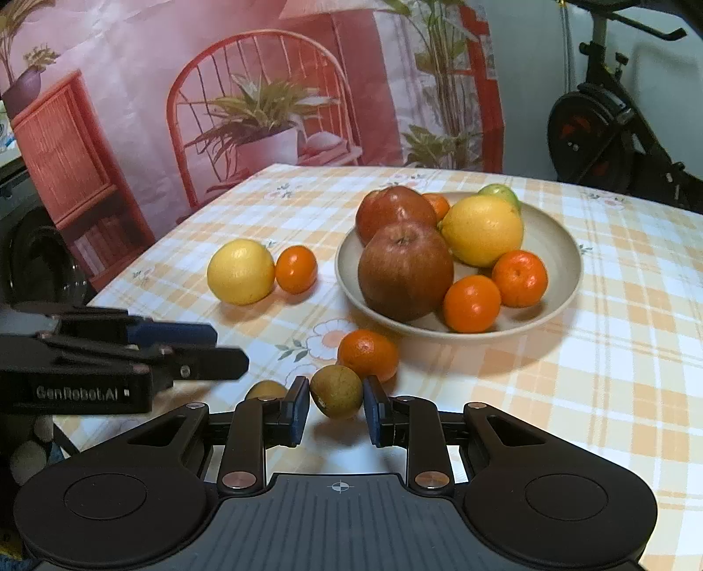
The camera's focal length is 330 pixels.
How broad is the mandarin at (295, 269) in centimetres?
3.5 cm
Please tell me whether the lemon at (240, 271) or the small brown kiwi at (337, 391) is farther from the camera.
the lemon
Distance of the bowl at (558, 237) from the lens in centimetres?
22.2 cm
